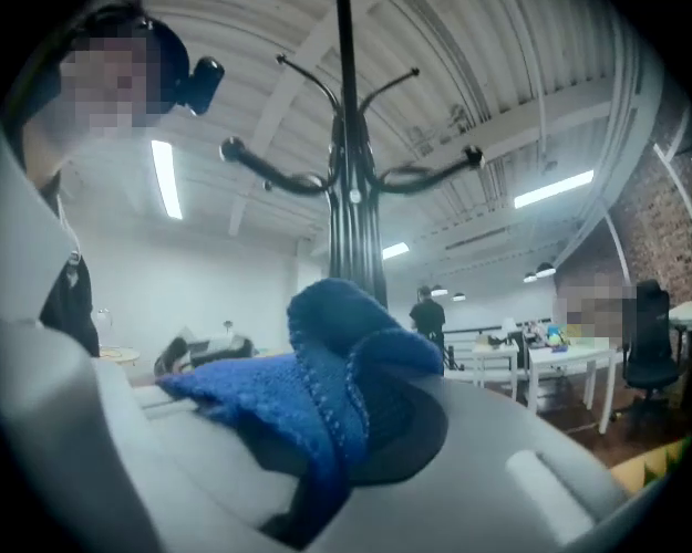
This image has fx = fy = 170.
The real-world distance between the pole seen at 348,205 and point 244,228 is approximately 3.5m.
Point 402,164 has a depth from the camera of 1.8m.
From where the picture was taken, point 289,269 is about 3.4m away.
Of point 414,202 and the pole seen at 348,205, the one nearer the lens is the pole seen at 348,205.
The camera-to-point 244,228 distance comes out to 2.9m.
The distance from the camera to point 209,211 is 2.4m.
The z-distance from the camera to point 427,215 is 2.8m.
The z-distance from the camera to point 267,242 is 3.2m.
